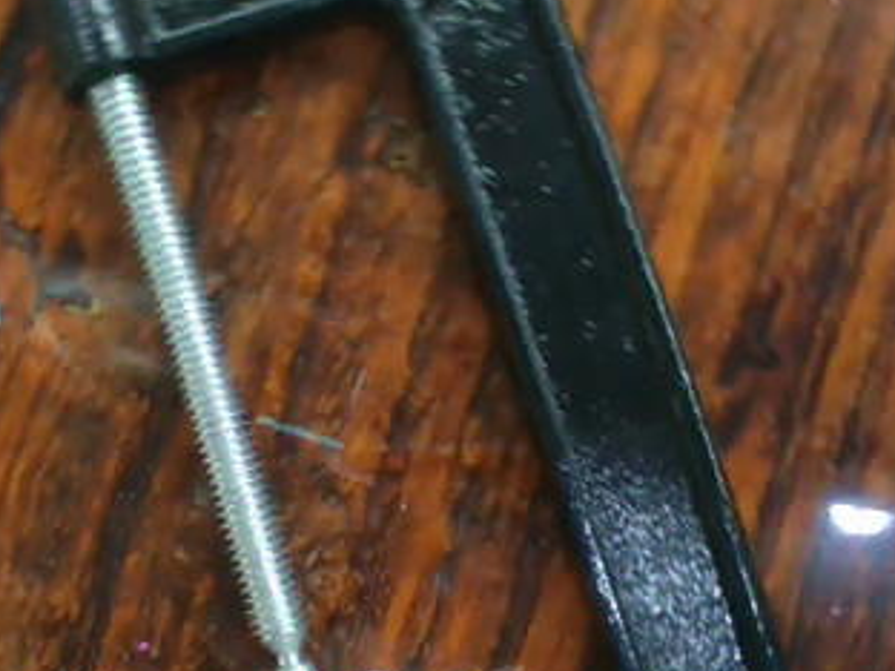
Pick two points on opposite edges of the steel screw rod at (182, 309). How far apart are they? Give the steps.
Actual size ~ 16.4 cm
Edges: (109, 76), (295, 670)
Size in pixels = sqrt((295 - 109)**2 + (670 - 76)**2) = 622 px
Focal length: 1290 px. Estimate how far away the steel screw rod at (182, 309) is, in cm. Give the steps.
Depth = focal length * actual size / size in pixels = 1290 * 16.4 / 622 = 34.0 cm
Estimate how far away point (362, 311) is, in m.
0.361
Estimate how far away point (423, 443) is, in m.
0.361
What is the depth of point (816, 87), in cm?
35.7
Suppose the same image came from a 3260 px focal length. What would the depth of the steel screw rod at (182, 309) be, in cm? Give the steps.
Depth = focal length * actual size / size in pixels = 3260 * 16.4 / 622 = 86.0 cm
